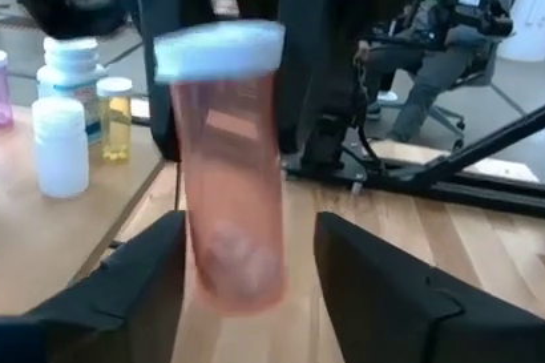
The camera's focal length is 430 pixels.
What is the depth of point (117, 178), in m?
0.317
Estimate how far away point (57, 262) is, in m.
0.234
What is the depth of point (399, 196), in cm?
62.0
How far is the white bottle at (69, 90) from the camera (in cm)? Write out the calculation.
Actual size ≈ 4.1 cm
Endpoints: (39, 90), (95, 90)
Apparent size = 95 - 39 = 56 px
Distance from the camera = focal length × actual size / apparent size = 430 × 4.1 / 56 = 31.5 cm
